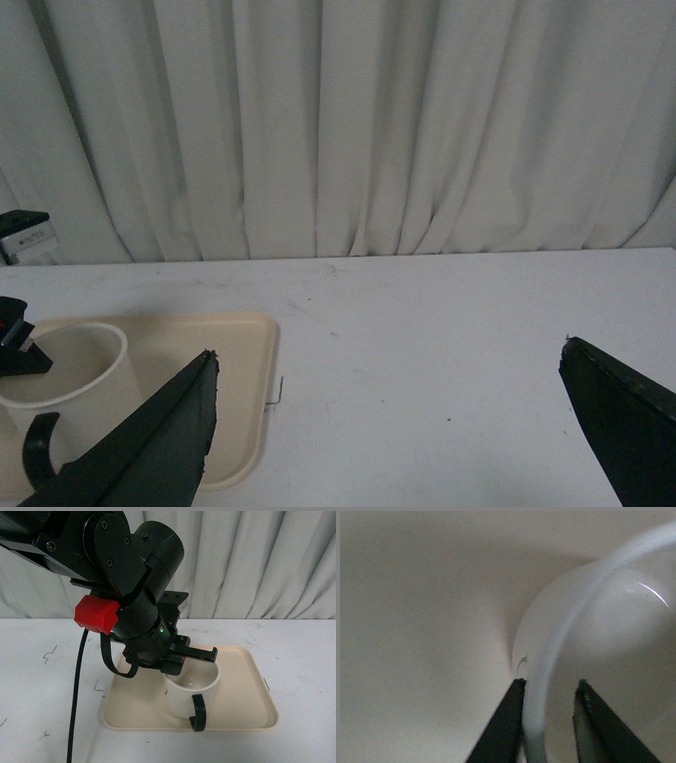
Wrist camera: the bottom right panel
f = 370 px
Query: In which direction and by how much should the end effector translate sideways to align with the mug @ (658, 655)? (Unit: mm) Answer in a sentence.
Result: The side offset from the fingertips to the mug @ (658, 655) works out to 58 millimeters to the right.
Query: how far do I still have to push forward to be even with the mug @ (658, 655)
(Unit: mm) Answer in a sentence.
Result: Projected onto the approach axis, the distance from the fingertips to the mug @ (658, 655) comes to 54 millimeters.
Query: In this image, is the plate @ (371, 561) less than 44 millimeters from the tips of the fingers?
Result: no
